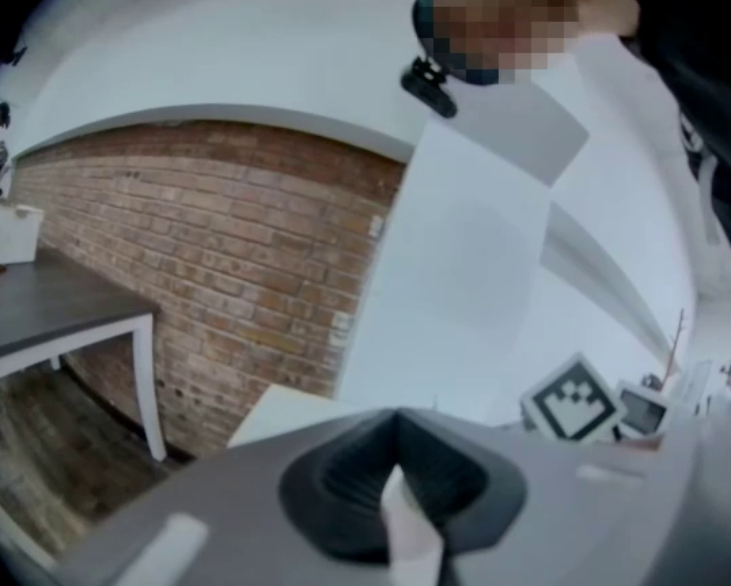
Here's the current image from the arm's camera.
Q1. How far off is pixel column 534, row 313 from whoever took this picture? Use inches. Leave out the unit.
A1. 24.2

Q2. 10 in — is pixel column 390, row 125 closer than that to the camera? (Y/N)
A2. N

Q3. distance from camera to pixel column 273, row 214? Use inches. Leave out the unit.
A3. 22.1

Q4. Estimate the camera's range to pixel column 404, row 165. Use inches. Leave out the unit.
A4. 22.1

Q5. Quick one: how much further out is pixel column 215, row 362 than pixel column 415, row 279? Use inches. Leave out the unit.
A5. 6.8

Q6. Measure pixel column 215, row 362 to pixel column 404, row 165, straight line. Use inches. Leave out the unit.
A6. 33.6

